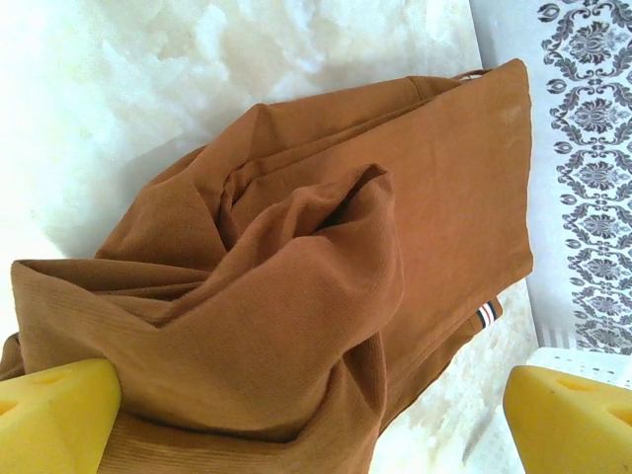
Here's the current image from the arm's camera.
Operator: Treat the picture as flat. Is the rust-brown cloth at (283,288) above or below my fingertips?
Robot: In the picture, the rust-brown cloth at (283,288) is above the fingertips.
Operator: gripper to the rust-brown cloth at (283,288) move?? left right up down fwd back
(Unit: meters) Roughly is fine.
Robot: That's 0.01 m to the left, 0.01 m up and 0.02 m forward.
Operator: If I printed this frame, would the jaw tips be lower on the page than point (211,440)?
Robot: No.
